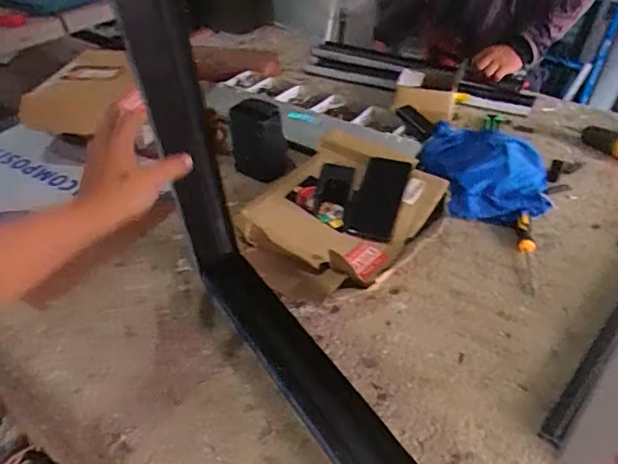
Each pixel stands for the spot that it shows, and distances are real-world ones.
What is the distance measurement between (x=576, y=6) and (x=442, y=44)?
452mm

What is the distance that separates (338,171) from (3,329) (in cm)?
56.3

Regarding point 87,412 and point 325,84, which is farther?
point 325,84

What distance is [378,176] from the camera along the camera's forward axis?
935 mm

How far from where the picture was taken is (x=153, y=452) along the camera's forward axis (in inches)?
23.14

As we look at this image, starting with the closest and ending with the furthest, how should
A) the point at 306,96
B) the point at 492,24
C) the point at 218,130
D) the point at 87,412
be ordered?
the point at 87,412, the point at 218,130, the point at 306,96, the point at 492,24

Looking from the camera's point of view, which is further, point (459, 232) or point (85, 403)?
point (459, 232)

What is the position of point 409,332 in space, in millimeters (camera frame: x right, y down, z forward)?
(141, 142, 723)

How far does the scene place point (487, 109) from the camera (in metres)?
1.271

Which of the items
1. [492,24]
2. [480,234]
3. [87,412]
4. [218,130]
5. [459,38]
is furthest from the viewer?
[459,38]

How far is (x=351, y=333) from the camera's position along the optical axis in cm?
72.6

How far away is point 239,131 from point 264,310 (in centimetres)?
46.6

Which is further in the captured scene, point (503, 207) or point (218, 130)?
point (218, 130)

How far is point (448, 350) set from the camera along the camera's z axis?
69.7 centimetres

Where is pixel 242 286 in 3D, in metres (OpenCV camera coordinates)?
(-0.102, 0.083, 0.785)

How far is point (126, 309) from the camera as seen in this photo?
0.770 meters

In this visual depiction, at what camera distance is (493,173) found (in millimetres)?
898

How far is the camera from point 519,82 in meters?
1.365

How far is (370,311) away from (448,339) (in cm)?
11.6

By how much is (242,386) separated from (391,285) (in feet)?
0.899

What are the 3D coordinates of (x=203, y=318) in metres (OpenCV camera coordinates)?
(-0.155, 0.127, 0.752)

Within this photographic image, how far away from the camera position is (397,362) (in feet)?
2.251

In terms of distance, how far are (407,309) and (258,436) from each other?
284mm
